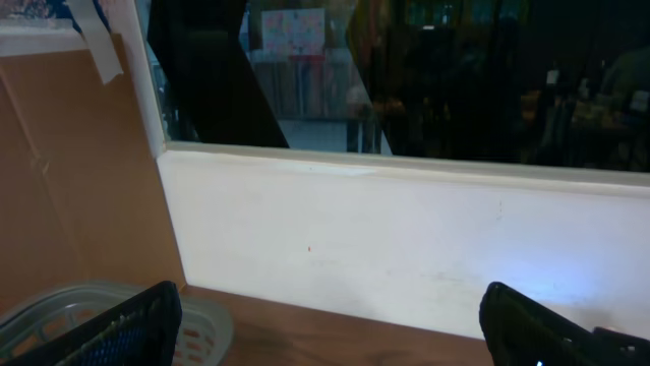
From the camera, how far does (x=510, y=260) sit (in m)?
0.611

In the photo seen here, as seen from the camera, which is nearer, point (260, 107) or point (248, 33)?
point (248, 33)

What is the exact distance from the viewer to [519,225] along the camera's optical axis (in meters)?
0.581

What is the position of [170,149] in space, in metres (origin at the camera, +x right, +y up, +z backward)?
(-0.345, 0.074, -0.739)

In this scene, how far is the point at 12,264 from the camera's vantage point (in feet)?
1.574

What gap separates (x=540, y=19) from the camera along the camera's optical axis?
486mm

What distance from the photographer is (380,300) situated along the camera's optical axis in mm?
725

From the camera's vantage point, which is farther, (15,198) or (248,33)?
(248,33)

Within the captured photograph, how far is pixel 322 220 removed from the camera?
0.685m

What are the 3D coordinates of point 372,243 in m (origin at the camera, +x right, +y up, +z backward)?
(0.098, -0.124, -0.675)

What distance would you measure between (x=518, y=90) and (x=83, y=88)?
72.5 centimetres

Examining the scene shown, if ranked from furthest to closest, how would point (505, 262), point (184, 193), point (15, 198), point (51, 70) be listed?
point (184, 193) → point (505, 262) → point (51, 70) → point (15, 198)

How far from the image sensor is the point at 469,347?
0.671 meters

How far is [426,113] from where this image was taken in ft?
1.909

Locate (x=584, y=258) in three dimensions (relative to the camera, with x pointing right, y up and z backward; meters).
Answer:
(0.457, -0.134, -0.572)

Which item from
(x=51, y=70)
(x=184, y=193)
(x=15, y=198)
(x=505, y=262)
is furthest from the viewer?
(x=184, y=193)

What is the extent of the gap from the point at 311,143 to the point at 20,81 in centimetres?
45.8

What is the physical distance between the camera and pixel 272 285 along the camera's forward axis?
2.611ft

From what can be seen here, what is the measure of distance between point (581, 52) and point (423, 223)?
0.364m

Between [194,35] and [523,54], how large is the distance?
1.929ft

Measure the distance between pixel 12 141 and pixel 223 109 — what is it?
0.334 metres

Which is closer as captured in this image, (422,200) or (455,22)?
(455,22)

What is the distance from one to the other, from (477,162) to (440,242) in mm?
166
